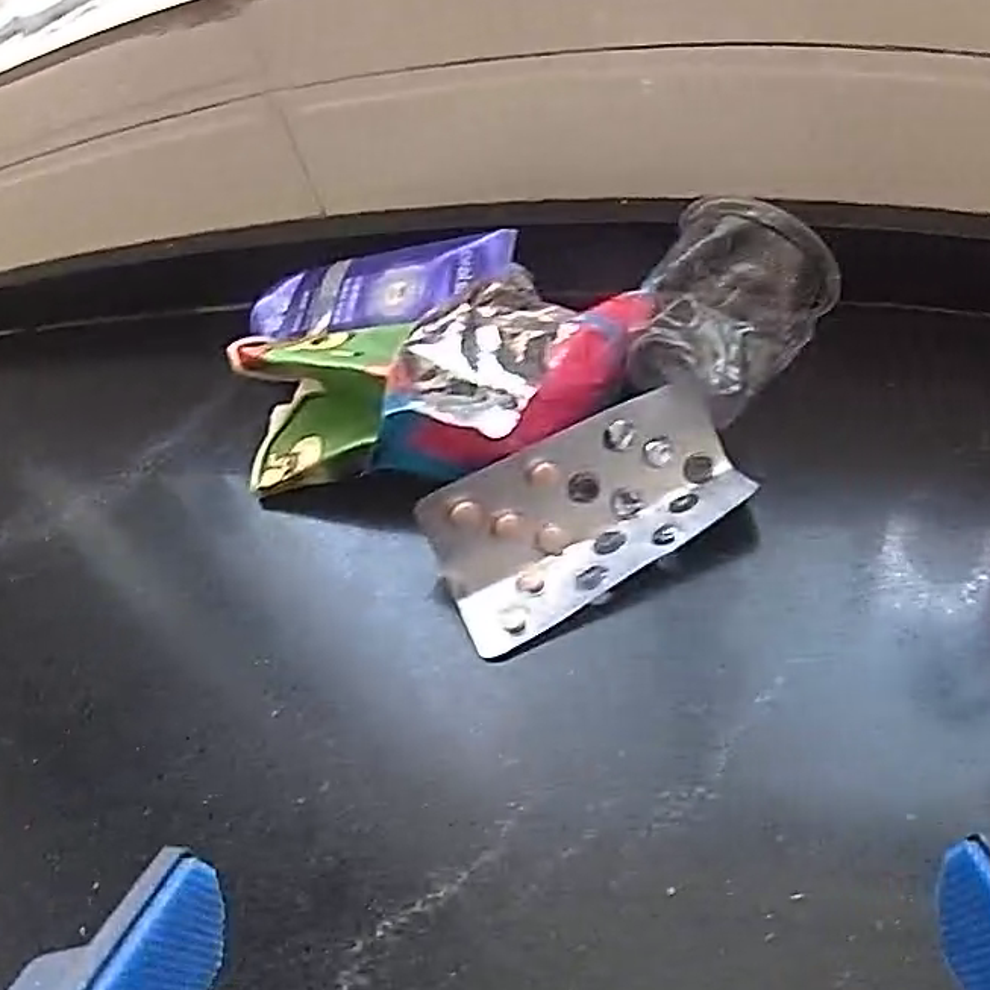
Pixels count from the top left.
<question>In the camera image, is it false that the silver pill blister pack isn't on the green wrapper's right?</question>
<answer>Yes.</answer>
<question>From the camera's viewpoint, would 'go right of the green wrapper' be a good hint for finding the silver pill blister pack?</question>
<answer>Yes.</answer>
